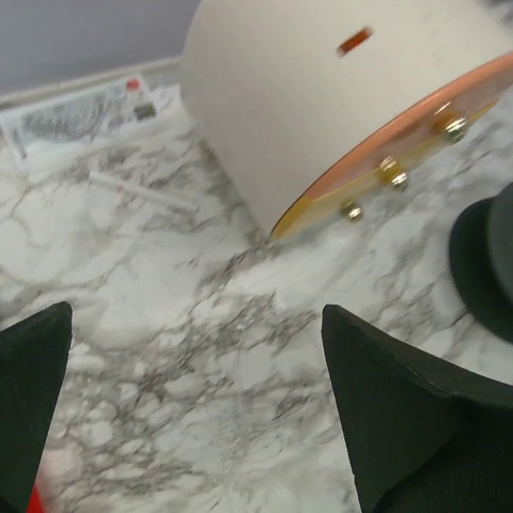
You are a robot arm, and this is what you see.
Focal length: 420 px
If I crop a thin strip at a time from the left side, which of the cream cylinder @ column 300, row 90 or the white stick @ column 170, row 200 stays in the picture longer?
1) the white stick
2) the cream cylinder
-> 2) the cream cylinder
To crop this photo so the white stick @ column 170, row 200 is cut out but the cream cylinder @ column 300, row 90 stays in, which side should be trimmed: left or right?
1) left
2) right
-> 1) left
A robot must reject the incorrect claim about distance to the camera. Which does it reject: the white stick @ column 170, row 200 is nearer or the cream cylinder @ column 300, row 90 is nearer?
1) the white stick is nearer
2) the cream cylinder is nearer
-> 1) the white stick is nearer
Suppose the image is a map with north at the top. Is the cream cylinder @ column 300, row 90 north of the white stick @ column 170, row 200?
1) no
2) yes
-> 2) yes
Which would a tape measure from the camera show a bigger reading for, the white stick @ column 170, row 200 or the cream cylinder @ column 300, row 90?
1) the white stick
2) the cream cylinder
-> 1) the white stick
